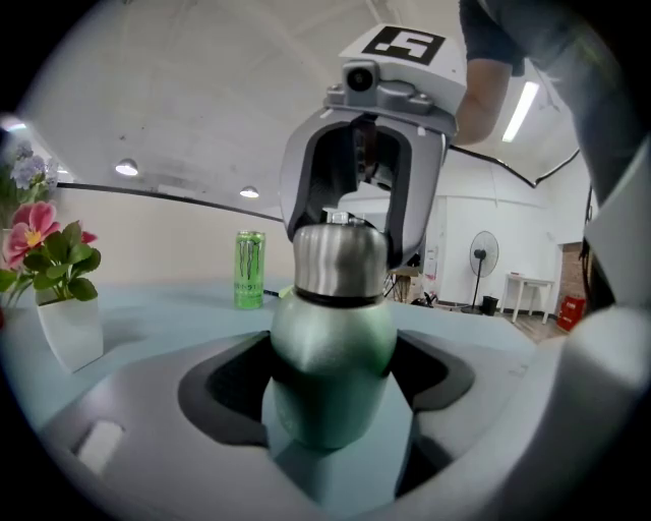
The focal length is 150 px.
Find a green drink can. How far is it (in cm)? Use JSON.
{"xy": [249, 270], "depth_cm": 25.2}
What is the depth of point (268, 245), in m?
0.649
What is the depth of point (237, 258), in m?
0.249
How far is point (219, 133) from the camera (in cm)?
259.4
